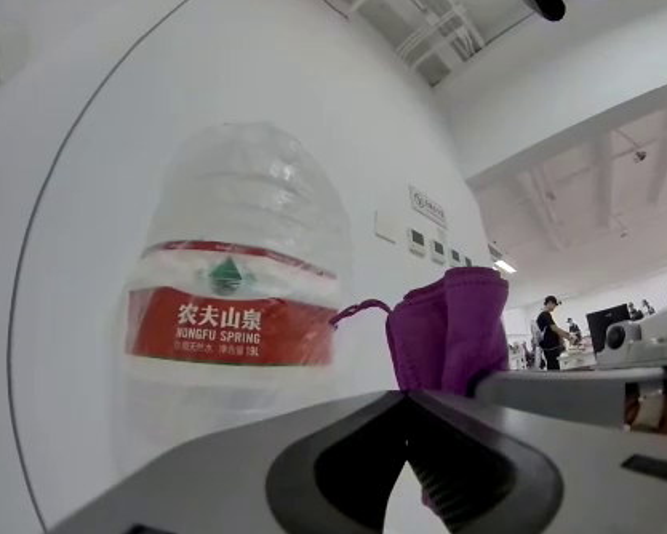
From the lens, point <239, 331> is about 19.2 cm away.
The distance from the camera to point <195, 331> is 18.4 cm.
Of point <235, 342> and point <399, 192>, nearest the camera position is point <235, 342>.
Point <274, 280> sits 21.6 cm from the camera.
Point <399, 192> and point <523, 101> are 131.9 cm apart.
